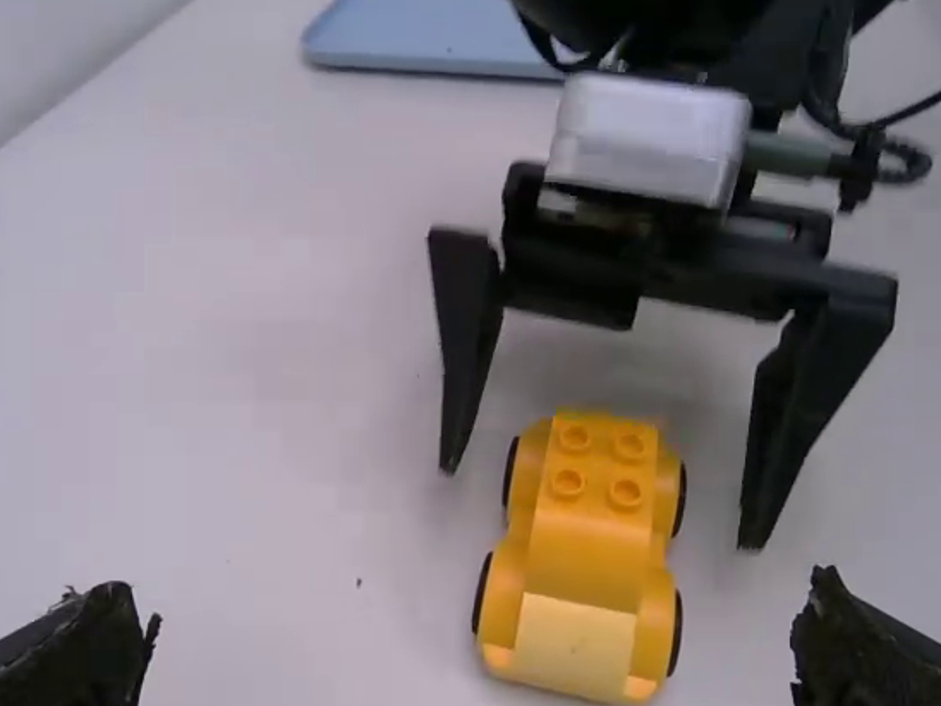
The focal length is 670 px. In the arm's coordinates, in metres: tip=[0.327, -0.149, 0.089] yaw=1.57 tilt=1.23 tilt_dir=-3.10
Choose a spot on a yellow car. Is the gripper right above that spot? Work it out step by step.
Yellow car: at (584, 538)
Where the gripper would land: below the picture
Gap right in the picture ≈ 0.027 m
Gap up in the picture ≈ 0.056 m
Picture right, in the arm's axes = (cos(yaw), sin(yaw)) = (cos(1.57), sin(1.57)) = (0.001, 1.000)
Picture up, in the arm's axes = (-sin(yaw), cos(yaw)) = (-1.000, 0.001)
Move = gap right * picture right + gap up * picture up = 0.027 * (0.001, 1.000) + 0.056 * (-1.000, 0.001) = (-0.056, 0.027) m
New position = tip + move = (0.327, -0.149) + (-0.056, 0.027) = (0.271, -0.122) m
Distance to move = sqrt((-0.056)^2 + 0.027^2) = 0.062 m
Lined up (within 0.02 m)? 0.062 >= 0.02, so no
